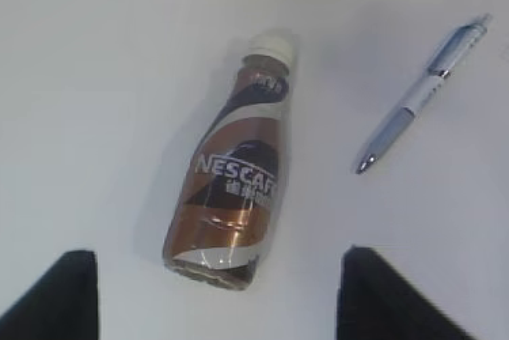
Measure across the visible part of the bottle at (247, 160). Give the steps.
True span: about 5.5 cm
Endpoints: (198, 144), (282, 171)
Span in pixels = sqrt((282 - 198)^2 + (171 - 144)^2) = 88 px
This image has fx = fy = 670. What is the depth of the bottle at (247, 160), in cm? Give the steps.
Depth = focal length * true span / span in pixels = 670 * 5.5 / 88 = 41.9 cm
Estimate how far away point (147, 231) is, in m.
0.445
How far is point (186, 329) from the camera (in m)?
0.428
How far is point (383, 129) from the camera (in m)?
0.455
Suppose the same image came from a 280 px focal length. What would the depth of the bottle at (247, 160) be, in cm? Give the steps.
Depth = focal length * true span / span in pixels = 280 * 5.5 / 88 = 17.5 cm
